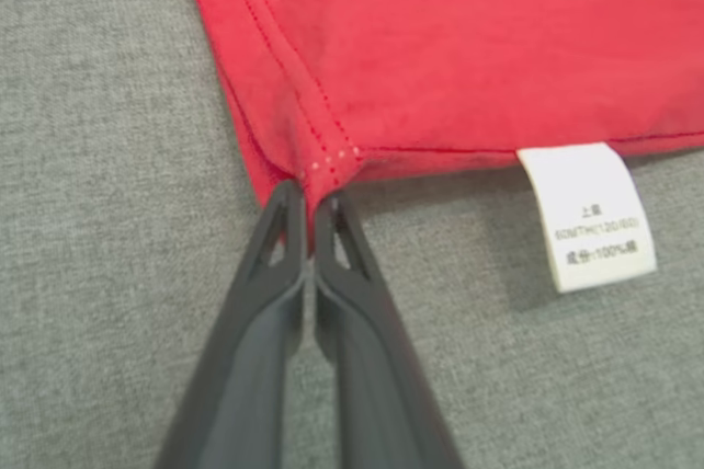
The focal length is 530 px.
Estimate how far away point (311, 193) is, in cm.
9.9
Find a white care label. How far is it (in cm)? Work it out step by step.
Location: (586, 214)
Edge pixels: (571, 146), (610, 283)
Size in pixels = sqrt((610 - 571)^2 + (283 - 146)^2) = 142 px
Real size ≈ 3.1 cm
Depth = focal length * real size / size in pixels = 530 * 3.1 / 142 = 11.6 cm
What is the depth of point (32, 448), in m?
0.092
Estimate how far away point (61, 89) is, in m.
0.124
